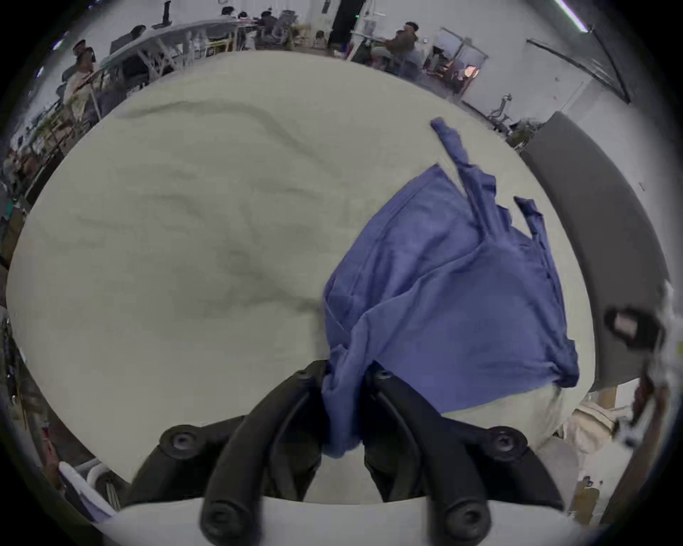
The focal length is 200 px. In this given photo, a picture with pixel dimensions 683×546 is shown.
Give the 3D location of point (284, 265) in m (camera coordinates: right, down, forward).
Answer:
(-0.047, -0.007, 0.162)

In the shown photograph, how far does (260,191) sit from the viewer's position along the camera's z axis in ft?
0.604

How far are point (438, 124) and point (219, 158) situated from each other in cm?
53.2

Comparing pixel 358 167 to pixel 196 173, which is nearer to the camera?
pixel 196 173

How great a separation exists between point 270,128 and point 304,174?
11.8 centimetres

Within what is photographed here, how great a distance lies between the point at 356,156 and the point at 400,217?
10.7 centimetres

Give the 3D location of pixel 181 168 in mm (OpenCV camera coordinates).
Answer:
(-192, -126, 171)

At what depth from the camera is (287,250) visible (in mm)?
168

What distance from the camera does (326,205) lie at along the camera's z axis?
197mm

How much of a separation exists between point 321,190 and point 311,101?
267mm

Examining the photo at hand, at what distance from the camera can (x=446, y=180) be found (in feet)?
0.940

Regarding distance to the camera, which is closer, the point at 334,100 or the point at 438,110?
the point at 334,100

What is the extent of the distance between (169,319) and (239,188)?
5.54 inches

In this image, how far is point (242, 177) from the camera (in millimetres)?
186

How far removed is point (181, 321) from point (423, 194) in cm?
30.9

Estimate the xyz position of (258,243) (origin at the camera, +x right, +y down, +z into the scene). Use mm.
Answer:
(-72, -26, 163)

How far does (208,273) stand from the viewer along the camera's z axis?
14.2 centimetres

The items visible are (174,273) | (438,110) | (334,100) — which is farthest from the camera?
(438,110)

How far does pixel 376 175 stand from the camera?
239 millimetres

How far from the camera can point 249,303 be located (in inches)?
5.86

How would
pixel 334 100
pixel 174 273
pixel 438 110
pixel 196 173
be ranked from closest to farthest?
pixel 174 273
pixel 196 173
pixel 334 100
pixel 438 110

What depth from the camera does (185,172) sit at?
0.558 feet
